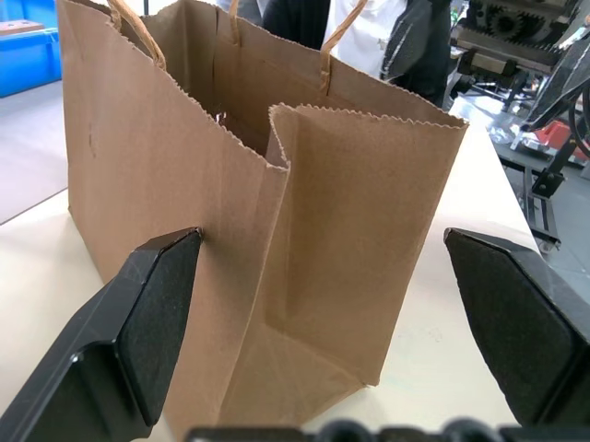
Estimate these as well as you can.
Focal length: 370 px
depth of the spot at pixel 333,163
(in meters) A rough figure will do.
Roughly 0.12 meters from the viewpoint.
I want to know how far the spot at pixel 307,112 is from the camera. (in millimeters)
The depth is 107 millimeters.
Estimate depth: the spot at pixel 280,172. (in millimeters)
It's roughly 81 millimeters from the lens.
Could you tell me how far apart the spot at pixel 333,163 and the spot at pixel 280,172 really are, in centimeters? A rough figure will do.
It comes to 4 centimeters.
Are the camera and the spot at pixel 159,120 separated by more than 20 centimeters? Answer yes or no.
no
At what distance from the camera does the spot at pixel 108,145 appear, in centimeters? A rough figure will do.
Approximately 17 centimeters.
